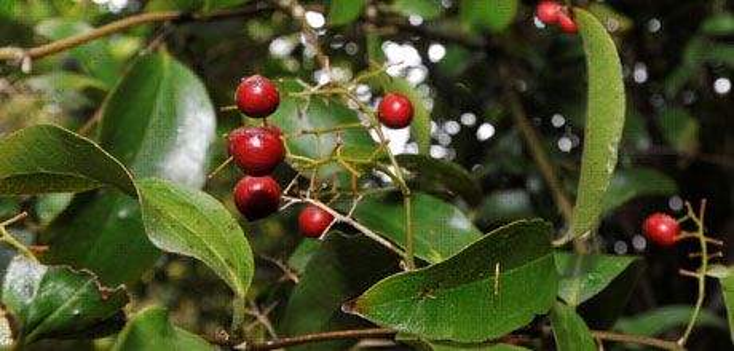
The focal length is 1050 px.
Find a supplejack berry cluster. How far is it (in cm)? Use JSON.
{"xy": [273, 152], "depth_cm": 19.4}
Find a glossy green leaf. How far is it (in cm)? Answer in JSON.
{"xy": [149, 149], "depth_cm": 24.1}
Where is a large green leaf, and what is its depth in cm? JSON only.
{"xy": [599, 122], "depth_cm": 20.6}
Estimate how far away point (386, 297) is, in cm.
17.7
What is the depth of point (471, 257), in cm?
18.2
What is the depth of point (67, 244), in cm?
22.3
